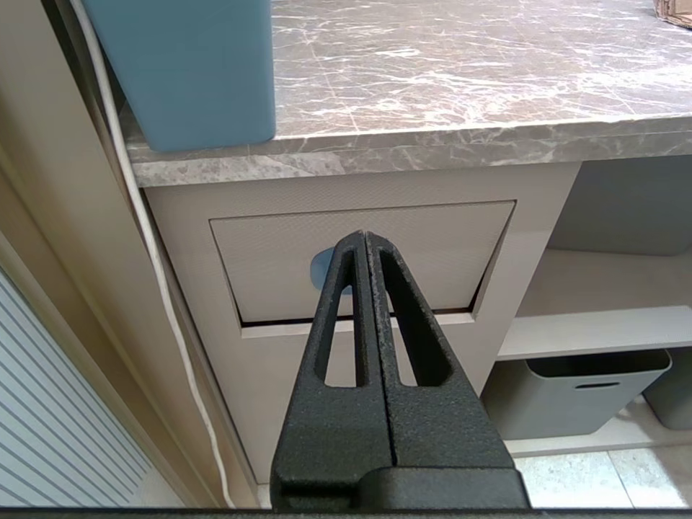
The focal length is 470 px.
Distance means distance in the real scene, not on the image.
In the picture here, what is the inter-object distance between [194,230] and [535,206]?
34.0cm

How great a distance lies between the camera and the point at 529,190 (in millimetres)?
464

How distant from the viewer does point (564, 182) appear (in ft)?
1.51

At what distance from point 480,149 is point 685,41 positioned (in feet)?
0.90

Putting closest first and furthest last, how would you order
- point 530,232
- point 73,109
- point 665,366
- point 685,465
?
point 73,109, point 530,232, point 665,366, point 685,465

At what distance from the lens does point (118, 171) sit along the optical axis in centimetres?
34.5

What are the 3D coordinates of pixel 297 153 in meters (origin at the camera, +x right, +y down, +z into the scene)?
(-0.038, -0.082, 0.362)

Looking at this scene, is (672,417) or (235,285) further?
(672,417)

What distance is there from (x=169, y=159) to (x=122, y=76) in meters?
0.08

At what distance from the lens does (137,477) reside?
599mm

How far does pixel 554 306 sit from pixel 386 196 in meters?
0.47

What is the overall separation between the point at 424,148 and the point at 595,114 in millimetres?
136

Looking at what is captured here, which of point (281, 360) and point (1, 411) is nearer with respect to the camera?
point (1, 411)

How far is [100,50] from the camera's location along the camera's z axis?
11.20 inches

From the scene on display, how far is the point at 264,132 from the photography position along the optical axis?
1.118ft

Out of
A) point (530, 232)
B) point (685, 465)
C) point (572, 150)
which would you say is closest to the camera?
point (572, 150)

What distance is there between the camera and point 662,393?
3.436 feet

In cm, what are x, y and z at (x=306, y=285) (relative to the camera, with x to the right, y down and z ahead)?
(-4.7, 3.1, 55.9)

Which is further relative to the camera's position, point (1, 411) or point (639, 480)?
point (639, 480)

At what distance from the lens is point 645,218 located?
2.569 ft

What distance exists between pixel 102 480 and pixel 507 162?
539mm

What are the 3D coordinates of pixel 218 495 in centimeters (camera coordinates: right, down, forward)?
(-24.1, 44.7, 87.2)

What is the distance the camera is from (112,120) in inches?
12.67
